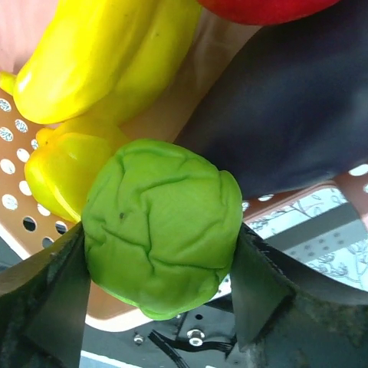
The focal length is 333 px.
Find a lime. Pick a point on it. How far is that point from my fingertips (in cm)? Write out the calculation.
Where the fingertips would meet: pixel (160, 228), depth ~ 14.9 cm
Lime: pixel (162, 222), depth ~ 11.3 cm
Ahead = object depth - fingertip depth = 11.3 - 14.9 = -3.6 cm
Right of the fingertips ~ 0.1 cm
Down from the fingertips ~ -0.6 cm
Distance = sqrt(ahead**2 + right**2 + down**2) = sqrt((-3.6)**2 + 0.1**2 + (-0.6)**2) = 3.7 cm
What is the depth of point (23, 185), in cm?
17.4
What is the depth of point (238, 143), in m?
0.140
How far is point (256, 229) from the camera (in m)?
0.154
